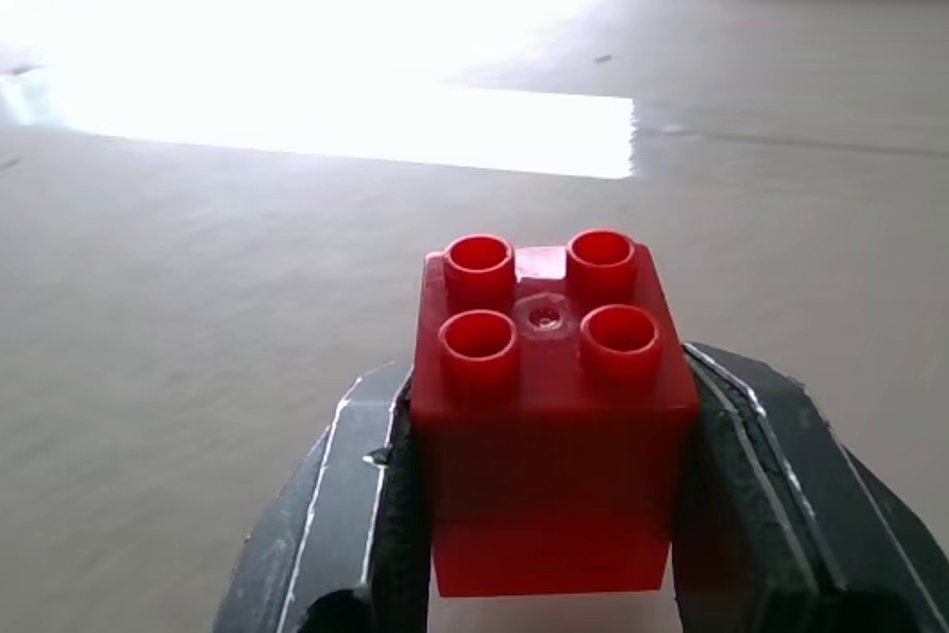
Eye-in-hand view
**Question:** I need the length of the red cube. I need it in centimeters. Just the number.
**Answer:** 4.4

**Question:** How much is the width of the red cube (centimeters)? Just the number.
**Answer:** 2.9

